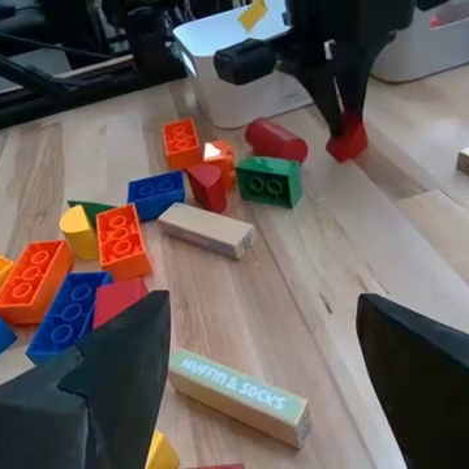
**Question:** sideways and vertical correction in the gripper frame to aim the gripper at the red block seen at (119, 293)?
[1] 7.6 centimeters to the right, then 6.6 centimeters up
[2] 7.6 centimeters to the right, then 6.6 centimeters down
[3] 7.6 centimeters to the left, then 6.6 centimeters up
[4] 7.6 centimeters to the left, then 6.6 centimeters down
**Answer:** 4

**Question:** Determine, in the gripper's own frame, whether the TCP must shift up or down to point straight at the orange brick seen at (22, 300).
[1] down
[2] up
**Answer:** 1

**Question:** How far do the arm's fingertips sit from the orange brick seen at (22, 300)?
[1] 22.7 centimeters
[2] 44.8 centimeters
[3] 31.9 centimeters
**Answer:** 1

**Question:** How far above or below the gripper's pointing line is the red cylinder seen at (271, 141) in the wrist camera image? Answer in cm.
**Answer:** 0.5 centimeters up

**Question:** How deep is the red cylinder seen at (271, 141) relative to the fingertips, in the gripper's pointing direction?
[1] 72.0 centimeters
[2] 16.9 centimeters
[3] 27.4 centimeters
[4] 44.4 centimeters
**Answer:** 3

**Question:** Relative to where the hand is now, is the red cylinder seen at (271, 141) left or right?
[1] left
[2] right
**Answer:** 2

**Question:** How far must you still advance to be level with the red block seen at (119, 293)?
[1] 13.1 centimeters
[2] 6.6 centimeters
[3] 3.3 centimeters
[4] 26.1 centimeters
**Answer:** 1

